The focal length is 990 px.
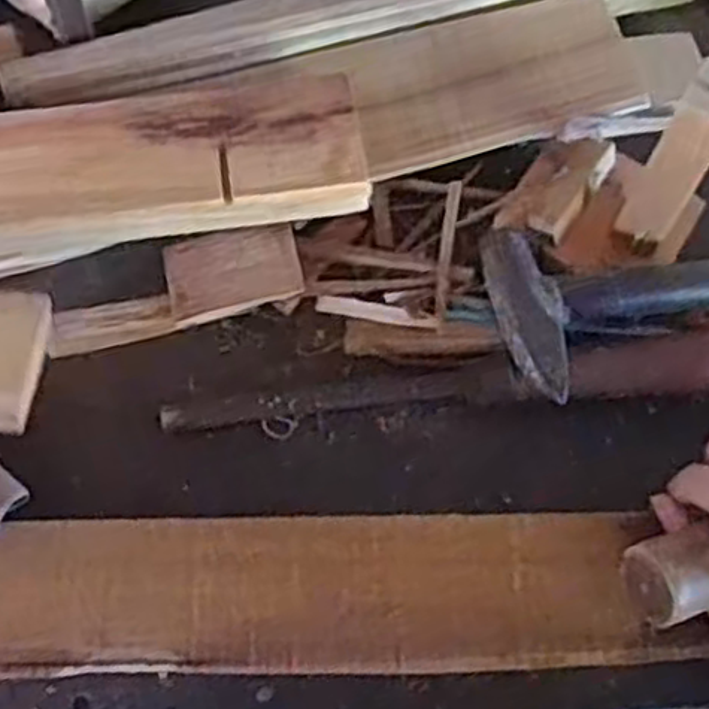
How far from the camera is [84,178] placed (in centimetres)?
43.2

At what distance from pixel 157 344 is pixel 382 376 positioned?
0.103 metres

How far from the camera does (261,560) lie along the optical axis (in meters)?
0.382

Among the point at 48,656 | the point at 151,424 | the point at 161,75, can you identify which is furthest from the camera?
the point at 161,75

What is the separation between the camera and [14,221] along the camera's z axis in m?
0.422

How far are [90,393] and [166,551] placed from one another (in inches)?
3.48

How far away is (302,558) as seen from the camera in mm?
381

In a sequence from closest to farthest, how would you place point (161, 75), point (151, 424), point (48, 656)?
point (48, 656) → point (151, 424) → point (161, 75)

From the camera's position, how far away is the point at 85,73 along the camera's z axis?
0.472 metres

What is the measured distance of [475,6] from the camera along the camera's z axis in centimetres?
50.1

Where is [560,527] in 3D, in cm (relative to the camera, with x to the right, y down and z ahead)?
(8.2, 6.9, 39.1)

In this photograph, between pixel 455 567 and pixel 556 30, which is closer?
pixel 455 567

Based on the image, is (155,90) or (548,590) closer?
(548,590)

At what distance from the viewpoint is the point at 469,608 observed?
0.376 m

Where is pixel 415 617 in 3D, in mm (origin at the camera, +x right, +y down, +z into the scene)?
(23, 100, 373)

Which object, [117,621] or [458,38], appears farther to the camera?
[458,38]

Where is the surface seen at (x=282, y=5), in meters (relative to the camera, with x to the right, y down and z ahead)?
(-0.035, -0.171, 0.496)

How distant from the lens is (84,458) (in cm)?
41.7

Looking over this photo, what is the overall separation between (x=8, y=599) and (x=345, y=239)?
0.215 metres

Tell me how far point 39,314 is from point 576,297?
0.750ft

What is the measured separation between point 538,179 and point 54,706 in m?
0.311

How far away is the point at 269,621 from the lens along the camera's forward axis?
373mm

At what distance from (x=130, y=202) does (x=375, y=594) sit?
7.72 inches
